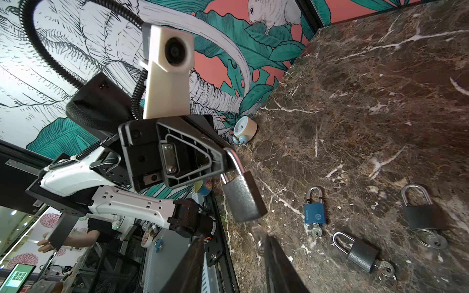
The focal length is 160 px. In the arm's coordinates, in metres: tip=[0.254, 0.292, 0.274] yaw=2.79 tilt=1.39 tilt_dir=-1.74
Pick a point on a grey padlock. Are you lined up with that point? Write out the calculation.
Grey padlock: at (243, 200)
Going straight down, the gripper lands: below the picture
Offset right in the picture ≈ 0.009 m
Offset up in the picture ≈ 0.024 m
Picture right, in the arm's axes = (cos(yaw), sin(yaw)) = (cos(2.79), sin(2.79)) = (-0.939, 0.344)
Picture up, in the arm's axes = (-sin(yaw), cos(yaw)) = (-0.344, -0.939)
Move = offset right × picture right + offset up × picture up = 0.009 × (-0.939, 0.344) + 0.024 × (-0.344, -0.939) = (-0.017, -0.019) m
New position = tip + move = (0.254, 0.292) + (-0.017, -0.019) = (0.237, 0.273) m
Length of the move = √((-0.017)² + (-0.019)²) = 0.025 m
Lined up (within 0.02 m)? 0.025 ≥ 0.02, so no
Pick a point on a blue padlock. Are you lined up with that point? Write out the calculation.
Blue padlock: at (314, 213)
Going straight down, the gripper lands: below the picture
Offset right in the picture ≈ -0.019 m
Offset up in the picture ≈ 0.124 m
Picture right, in the arm's axes = (cos(yaw), sin(yaw)) = (cos(2.79), sin(2.79)) = (-0.939, 0.344)
Picture up, in the arm's axes = (-sin(yaw), cos(yaw)) = (-0.344, -0.939)
Move = offset right × picture right + offset up × picture up = -0.019 × (-0.939, 0.344) + 0.124 × (-0.344, -0.939) = (-0.025, -0.123) m
New position = tip + move = (0.254, 0.292) + (-0.025, -0.123) = (0.229, 0.169) m
Length of the move = √((-0.025)² + (-0.123)²) = 0.126 m
Lined up (within 0.02 m)? 0.126 ≥ 0.02, so no
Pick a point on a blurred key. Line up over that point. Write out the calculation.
Blurred key: at (257, 234)
Going straight down, the gripper lands: below the picture
Offset right in the picture ≈ -0.169 m
Offset up in the picture ≈ 0.139 m
Picture right, in the arm's axes = (cos(yaw), sin(yaw)) = (cos(2.79), sin(2.79)) = (-0.939, 0.344)
Picture up, in the arm's axes = (-sin(yaw), cos(yaw)) = (-0.344, -0.939)
Move = offset right × picture right + offset up × picture up = -0.169 × (-0.939, 0.344) + 0.139 × (-0.344, -0.939) = (0.111, -0.189) m
New position = tip + move = (0.254, 0.292) + (0.111, -0.189) = (0.365, 0.103) m
Length of the move = √(0.111² + (-0.189)²) = 0.219 m
Already lined up (within 0.02 m)? 0.219 ≥ 0.02, so no
